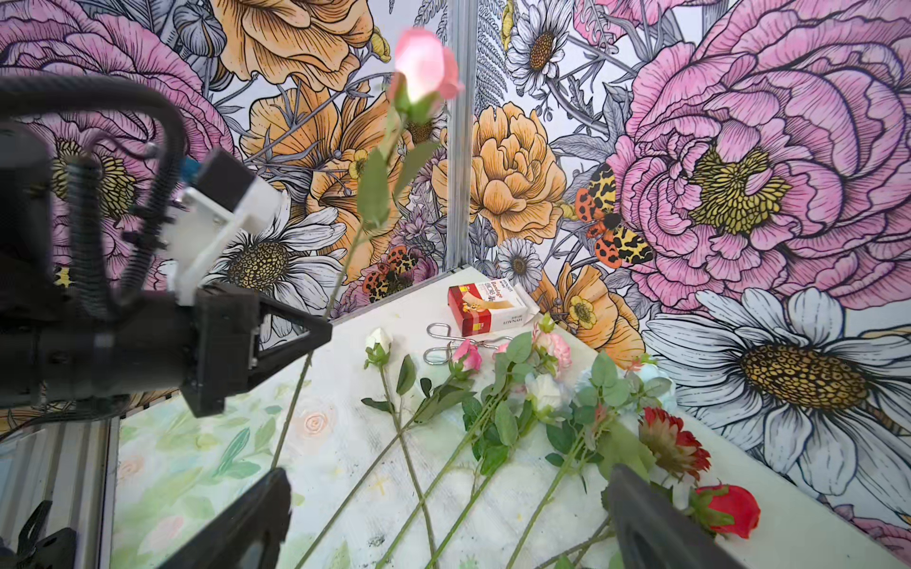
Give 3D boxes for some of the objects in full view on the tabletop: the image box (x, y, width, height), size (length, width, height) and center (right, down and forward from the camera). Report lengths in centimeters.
- dark red flower: [639, 407, 71, 74]; [7.9, 3.1, 8.2]; [27.1, 19.9, 40.8] cm
- white rose: [526, 374, 38, 40]; [4.1, 3.5, 6.3]; [12.8, 16.3, 46.7] cm

